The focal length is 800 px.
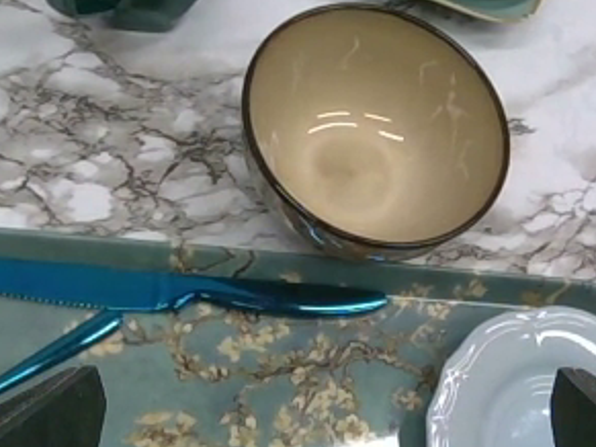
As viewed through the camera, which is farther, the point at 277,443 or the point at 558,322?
the point at 558,322

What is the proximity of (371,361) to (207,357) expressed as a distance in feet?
0.259

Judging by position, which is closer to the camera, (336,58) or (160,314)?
(160,314)

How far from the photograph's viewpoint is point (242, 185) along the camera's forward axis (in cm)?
42.0

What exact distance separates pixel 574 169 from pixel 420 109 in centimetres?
11.7

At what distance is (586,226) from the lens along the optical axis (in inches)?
17.90

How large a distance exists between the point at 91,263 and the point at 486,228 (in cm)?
21.0

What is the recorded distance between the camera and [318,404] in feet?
1.220

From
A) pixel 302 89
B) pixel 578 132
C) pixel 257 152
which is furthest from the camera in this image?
pixel 578 132

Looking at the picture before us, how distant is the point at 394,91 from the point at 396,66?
13mm

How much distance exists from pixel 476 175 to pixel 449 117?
37mm

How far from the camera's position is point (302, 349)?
1.255ft

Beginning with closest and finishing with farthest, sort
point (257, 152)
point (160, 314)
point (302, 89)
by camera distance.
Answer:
point (257, 152) → point (160, 314) → point (302, 89)

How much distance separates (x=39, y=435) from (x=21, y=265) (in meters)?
0.261

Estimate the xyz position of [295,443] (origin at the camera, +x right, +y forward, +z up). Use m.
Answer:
(-0.001, 0.362, -0.101)

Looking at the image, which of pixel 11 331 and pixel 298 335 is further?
pixel 298 335

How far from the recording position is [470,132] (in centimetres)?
40.2

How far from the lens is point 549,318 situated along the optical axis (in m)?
0.394

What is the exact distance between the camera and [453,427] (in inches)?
14.20

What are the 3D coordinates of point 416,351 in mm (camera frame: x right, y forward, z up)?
(59, 394, -64)

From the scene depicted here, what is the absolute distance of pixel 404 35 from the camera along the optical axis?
1.339ft

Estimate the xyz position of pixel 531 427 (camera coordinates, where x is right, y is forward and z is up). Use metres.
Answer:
(0.114, 0.378, -0.100)

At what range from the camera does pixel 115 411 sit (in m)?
0.354
